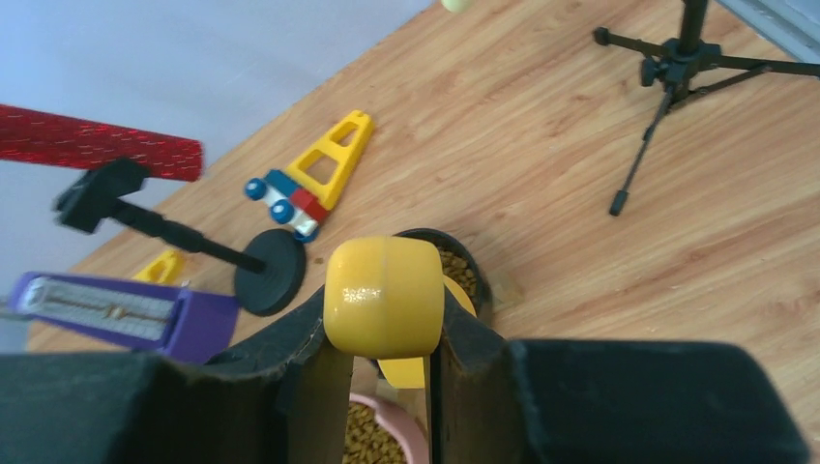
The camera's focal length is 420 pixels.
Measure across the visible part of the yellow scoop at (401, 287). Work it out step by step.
Physical size ≈ 3.1 cm
Opposite edges: (353, 355), (432, 244)
Apparent size = √((432 - 353)² + (355 - 244)²) = 136 px
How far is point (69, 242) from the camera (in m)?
0.713
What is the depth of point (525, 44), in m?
0.461
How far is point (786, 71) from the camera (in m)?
0.310
